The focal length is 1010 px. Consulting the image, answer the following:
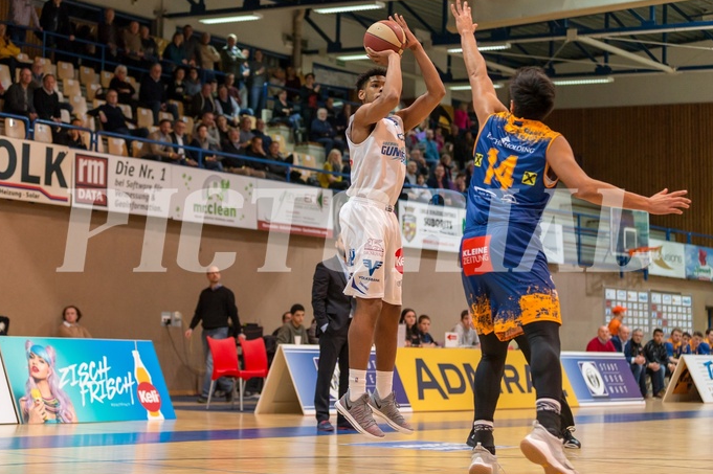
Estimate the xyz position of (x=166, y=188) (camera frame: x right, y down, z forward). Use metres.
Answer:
(-3.30, -0.84, 17.69)

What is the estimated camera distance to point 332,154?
2229 cm

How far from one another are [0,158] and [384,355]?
10.4 meters

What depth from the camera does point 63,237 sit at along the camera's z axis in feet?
55.0

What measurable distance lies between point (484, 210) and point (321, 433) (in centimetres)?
517

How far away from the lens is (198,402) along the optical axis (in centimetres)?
1667

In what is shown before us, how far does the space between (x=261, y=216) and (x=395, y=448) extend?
11185mm

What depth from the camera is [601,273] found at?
27695mm

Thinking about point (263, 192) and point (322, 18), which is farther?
point (322, 18)

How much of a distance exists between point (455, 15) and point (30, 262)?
38.0 feet

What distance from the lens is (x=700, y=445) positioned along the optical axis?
9.47 metres

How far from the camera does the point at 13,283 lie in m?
16.3

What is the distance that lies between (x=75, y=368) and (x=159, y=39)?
1374 centimetres

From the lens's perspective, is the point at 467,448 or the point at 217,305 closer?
the point at 467,448

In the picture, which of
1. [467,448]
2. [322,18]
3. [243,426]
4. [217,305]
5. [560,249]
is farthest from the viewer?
[322,18]

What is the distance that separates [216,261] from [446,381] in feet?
18.3

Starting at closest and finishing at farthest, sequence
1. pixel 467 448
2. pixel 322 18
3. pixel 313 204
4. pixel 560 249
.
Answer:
pixel 467 448 < pixel 313 204 < pixel 560 249 < pixel 322 18

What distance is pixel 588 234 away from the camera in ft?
87.9

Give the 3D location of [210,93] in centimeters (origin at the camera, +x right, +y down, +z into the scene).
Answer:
(-315, -311, 2197)

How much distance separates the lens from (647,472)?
6703 mm

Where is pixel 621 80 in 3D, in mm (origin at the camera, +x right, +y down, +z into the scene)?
(8950, -5306, 34257)

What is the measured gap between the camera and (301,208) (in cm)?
2008

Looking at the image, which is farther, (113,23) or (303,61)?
(303,61)
